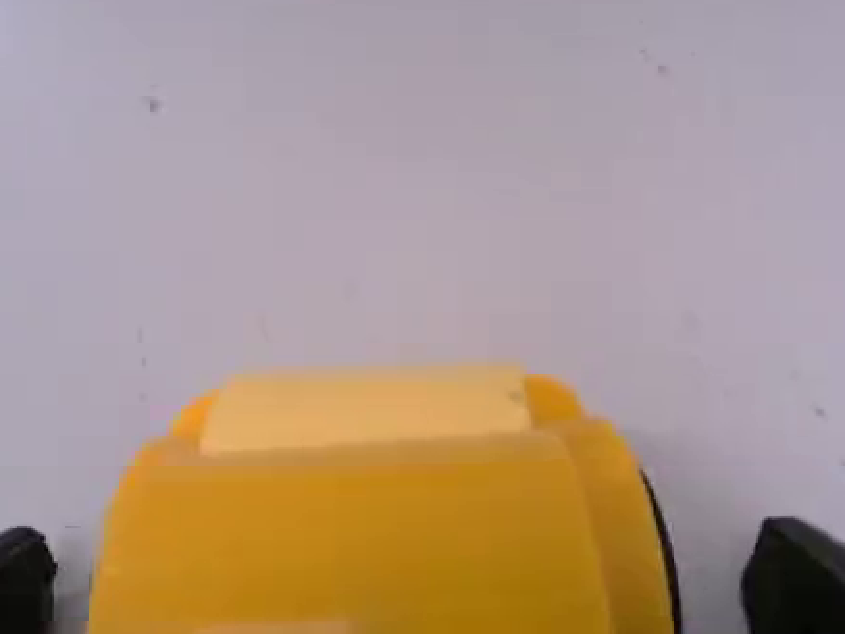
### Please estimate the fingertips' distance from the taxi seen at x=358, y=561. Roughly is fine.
0.04 meters

